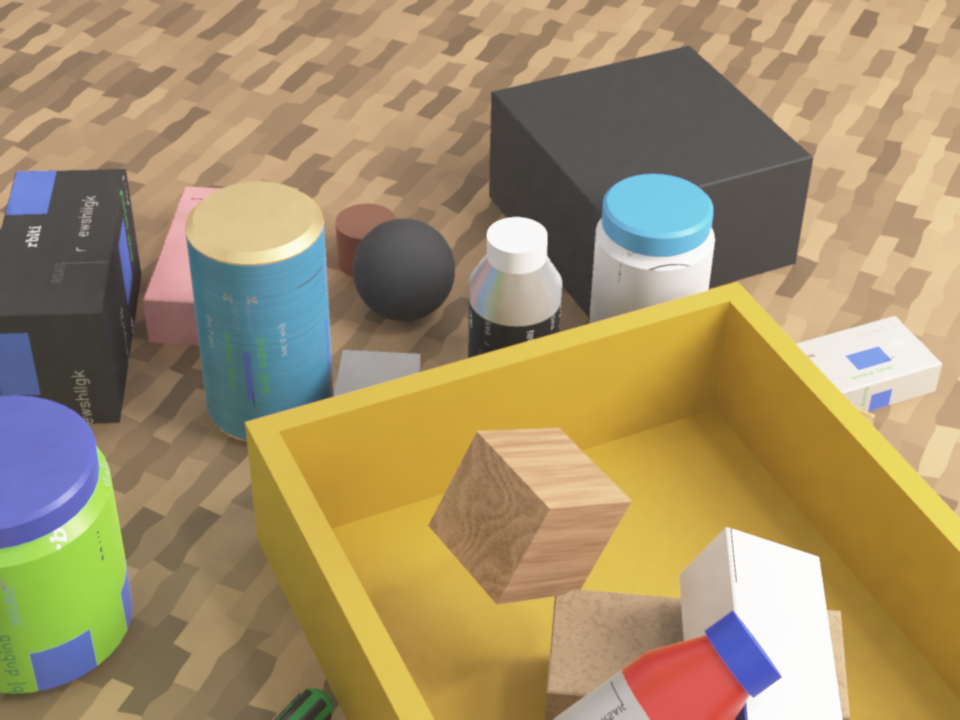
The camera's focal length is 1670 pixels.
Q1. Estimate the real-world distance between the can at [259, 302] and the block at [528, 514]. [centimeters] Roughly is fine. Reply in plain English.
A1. Close to 19 cm.

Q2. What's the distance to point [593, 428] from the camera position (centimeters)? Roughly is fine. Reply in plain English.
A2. That's 85 cm.

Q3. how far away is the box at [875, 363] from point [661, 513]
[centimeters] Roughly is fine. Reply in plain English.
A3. I get 15 cm.

